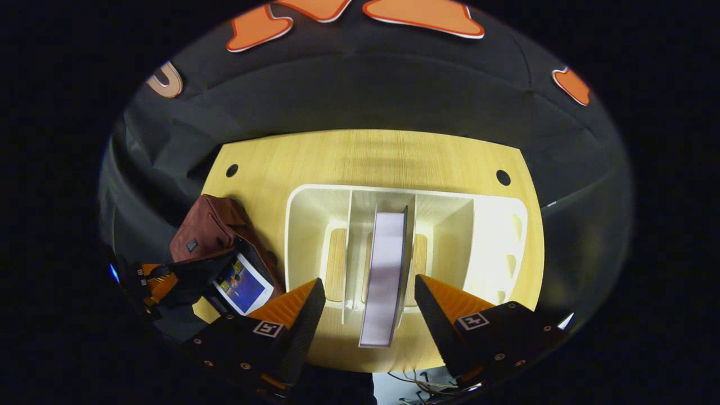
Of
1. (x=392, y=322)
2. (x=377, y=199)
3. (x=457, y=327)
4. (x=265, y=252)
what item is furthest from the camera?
(x=265, y=252)

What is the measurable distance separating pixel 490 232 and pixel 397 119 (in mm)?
336

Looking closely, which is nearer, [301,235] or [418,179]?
[301,235]

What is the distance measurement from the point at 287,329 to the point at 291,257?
0.582ft

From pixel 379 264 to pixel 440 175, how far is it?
1.128 ft

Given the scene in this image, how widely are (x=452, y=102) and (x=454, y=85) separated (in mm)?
57

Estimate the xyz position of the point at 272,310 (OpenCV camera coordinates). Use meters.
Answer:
(-0.056, 0.074, 0.087)

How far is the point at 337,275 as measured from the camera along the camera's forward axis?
1.131 ft

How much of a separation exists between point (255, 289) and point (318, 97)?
0.484 m

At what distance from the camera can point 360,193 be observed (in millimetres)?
221

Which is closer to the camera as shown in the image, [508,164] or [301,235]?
[301,235]

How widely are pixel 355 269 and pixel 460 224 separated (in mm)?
213

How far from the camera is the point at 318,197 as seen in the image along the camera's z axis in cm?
24.3

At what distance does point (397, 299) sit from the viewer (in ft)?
0.411

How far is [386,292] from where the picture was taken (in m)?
0.128

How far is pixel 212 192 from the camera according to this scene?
0.467 meters

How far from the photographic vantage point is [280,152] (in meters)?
0.482

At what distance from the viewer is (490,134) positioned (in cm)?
35.0

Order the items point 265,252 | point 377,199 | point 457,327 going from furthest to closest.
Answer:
point 265,252 → point 377,199 → point 457,327

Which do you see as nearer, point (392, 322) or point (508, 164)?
point (392, 322)

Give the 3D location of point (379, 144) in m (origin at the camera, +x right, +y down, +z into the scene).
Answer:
(0.050, -0.187, 0.449)

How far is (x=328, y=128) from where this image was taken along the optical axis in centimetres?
43.5

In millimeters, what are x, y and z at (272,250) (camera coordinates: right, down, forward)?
(-213, 117, 385)
